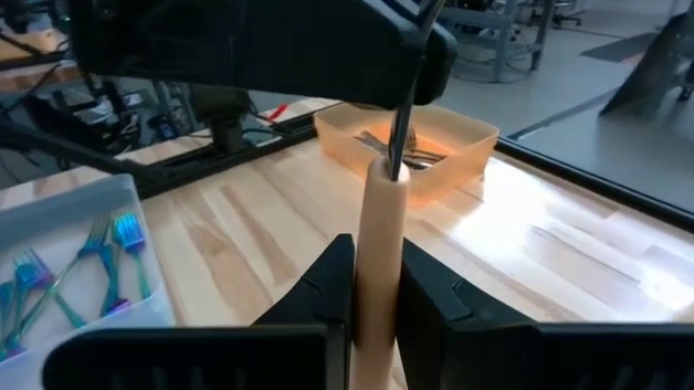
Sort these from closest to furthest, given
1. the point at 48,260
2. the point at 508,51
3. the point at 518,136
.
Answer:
the point at 48,260, the point at 518,136, the point at 508,51

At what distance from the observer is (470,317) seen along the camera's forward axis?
6.1 centimetres

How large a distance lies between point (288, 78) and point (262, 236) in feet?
1.38

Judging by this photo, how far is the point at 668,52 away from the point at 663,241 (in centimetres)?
280.0

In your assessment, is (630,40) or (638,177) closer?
(638,177)

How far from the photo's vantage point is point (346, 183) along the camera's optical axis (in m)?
0.56

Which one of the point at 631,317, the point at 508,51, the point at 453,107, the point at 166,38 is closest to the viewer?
the point at 166,38

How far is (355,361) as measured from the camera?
3.42 inches

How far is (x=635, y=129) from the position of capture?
8.093 ft

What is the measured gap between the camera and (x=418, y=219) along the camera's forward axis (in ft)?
1.59

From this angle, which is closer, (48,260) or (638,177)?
(48,260)

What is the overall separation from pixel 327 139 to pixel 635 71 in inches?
111.19

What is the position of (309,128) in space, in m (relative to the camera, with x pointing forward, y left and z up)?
(0.690, 0.071, 0.127)

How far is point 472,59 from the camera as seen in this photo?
145.78 inches

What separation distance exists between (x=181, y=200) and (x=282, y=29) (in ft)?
1.77

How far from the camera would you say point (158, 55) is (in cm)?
8.1

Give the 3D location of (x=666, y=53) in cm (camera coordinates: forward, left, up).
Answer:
(237.9, -212.3, 93.8)

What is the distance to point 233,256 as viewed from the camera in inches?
17.48

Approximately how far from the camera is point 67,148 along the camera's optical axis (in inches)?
19.90

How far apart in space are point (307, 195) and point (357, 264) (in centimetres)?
46.3

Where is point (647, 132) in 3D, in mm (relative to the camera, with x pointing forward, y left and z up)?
(2442, -2045, 429)

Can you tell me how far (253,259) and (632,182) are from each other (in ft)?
7.59

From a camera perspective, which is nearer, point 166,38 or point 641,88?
point 166,38
